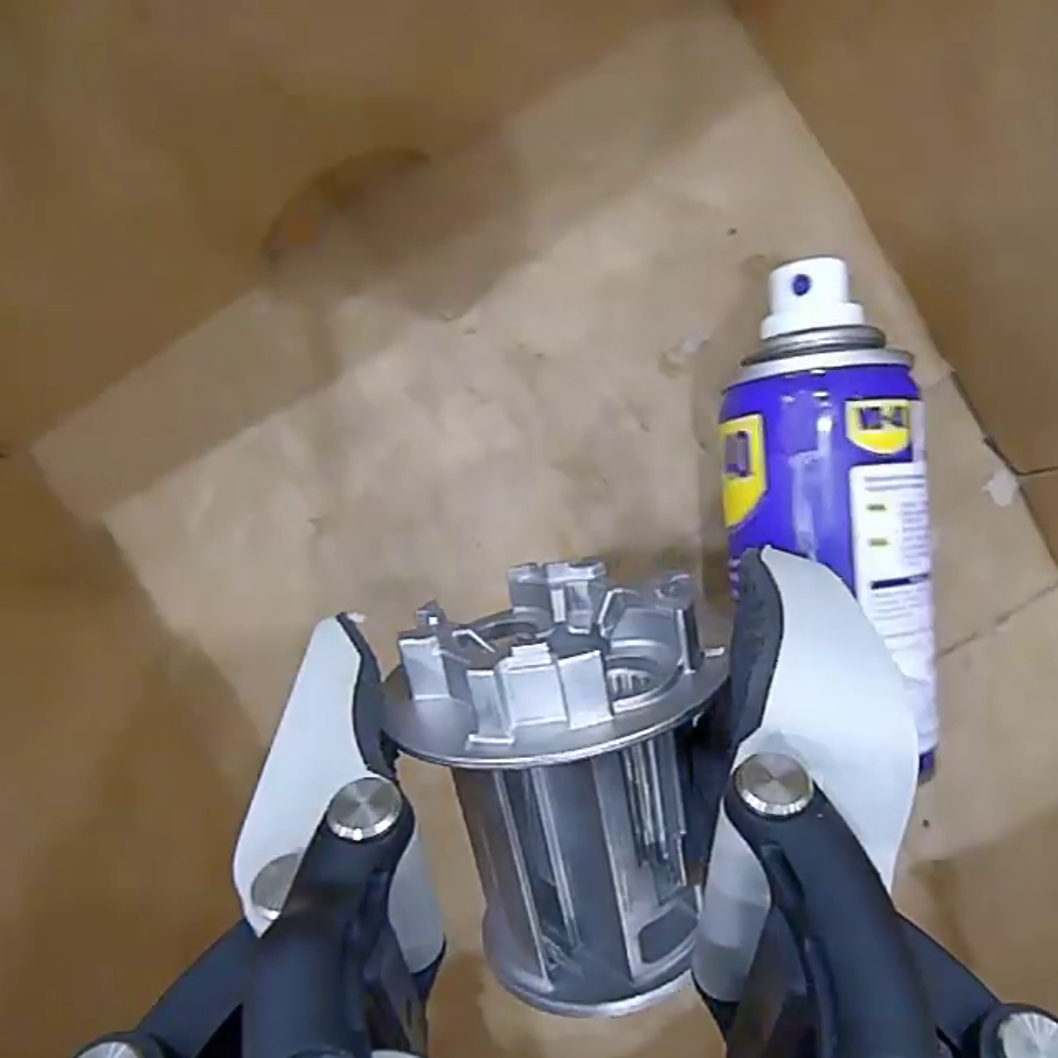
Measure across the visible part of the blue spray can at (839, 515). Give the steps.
True size ≈ 4.5 cm
Endpoints: (724, 521), (930, 512)
Size in the image = sqrt((930 - 724)^2 + (521 - 512)^2) = 206 px
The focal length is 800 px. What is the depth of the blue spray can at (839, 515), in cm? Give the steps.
Distance = focal length * true size / size in the image = 800 * 4.5 / 206 = 17.5 cm
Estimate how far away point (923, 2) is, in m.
0.133
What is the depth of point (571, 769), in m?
0.102
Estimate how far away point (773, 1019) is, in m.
0.072
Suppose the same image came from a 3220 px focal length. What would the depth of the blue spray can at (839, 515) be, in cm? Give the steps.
Distance = focal length * true size / size in the image = 3220 * 4.5 / 206 = 70.3 cm
